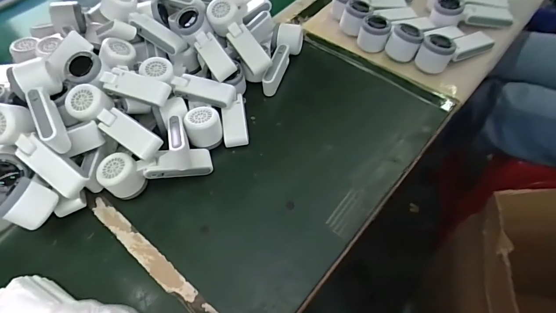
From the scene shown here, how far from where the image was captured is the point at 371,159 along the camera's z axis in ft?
1.87

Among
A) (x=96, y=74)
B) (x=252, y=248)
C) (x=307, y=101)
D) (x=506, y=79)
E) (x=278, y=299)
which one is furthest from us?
(x=506, y=79)

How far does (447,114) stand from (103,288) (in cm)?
59.7

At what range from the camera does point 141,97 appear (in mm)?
542

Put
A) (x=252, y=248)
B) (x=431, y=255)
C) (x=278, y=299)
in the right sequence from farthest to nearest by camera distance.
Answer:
(x=431, y=255) → (x=252, y=248) → (x=278, y=299)

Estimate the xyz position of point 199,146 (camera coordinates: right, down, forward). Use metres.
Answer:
(-0.128, -0.017, 0.561)

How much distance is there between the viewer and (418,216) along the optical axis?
3.814 ft

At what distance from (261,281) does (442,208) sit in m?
0.78

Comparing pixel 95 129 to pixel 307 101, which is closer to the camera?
pixel 95 129

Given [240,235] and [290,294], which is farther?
[240,235]

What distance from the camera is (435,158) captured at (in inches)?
42.75

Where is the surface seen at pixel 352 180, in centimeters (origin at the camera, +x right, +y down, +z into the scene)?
(12.0, 3.9, 55.4)

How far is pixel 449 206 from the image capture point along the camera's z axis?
1014 mm

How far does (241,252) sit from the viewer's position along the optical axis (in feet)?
1.61

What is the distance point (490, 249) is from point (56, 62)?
32.57 inches

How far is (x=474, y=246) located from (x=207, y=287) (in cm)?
56.3

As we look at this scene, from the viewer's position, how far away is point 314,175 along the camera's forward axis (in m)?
0.56

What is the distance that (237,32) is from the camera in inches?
24.64

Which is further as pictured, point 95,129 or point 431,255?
point 431,255

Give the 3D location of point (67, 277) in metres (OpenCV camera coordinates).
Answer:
(-0.288, 0.165, 0.471)

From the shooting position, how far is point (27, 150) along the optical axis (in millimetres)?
490

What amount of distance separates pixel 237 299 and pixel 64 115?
39.0 centimetres

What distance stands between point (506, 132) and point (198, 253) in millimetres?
802
